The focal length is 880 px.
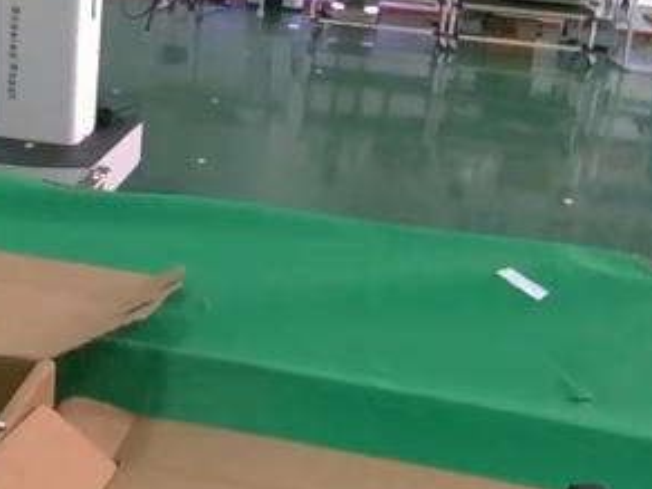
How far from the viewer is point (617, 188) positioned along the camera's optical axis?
362.0 centimetres

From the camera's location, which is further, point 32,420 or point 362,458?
point 362,458

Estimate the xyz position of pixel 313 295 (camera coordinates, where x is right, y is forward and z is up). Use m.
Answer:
(-0.011, 0.647, -0.036)

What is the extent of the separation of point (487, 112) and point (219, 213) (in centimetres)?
391.0

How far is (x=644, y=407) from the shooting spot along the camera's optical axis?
0.560m

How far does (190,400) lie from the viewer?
0.509 m

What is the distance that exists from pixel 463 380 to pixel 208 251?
23.7cm

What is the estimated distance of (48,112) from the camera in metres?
2.516

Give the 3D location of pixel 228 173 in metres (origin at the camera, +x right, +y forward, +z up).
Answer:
(-0.367, 3.273, 0.269)

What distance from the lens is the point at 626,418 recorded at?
54.1 cm

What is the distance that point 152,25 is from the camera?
547.2 cm

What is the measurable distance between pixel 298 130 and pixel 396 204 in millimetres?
860

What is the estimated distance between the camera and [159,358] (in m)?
0.522

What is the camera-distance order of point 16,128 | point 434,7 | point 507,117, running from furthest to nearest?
point 434,7 → point 507,117 → point 16,128

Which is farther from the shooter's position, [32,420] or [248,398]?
[248,398]

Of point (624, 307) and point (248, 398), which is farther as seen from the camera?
point (624, 307)

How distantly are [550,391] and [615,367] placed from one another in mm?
65

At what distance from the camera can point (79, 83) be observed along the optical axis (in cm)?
251.4

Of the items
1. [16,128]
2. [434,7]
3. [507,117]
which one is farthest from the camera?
[434,7]

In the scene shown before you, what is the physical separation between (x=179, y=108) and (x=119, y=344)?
3571 mm

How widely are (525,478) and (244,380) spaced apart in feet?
0.517

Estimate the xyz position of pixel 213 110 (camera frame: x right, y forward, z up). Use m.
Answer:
(-0.524, 4.008, 0.621)

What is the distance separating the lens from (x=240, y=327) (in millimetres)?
589
